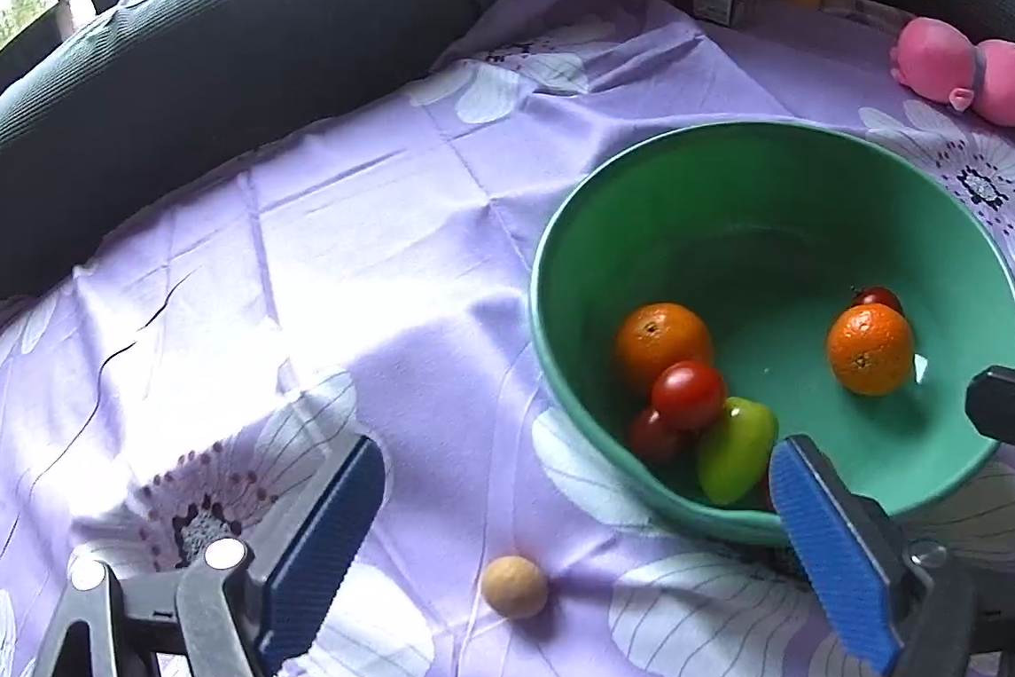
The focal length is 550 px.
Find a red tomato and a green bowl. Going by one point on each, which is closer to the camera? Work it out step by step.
Red tomato: pixel (687, 394), depth ≈ 20.6 cm
Green bowl: pixel (756, 225), depth ≈ 29.2 cm
Compare the depths: 20.6 < 29.2
Closer to the camera: red tomato
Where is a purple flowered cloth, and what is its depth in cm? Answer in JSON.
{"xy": [338, 286], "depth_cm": 31.9}
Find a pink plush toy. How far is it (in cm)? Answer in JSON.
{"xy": [997, 77], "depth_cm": 38.5}
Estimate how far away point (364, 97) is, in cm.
51.0
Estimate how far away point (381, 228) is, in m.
0.353
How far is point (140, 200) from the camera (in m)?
0.426
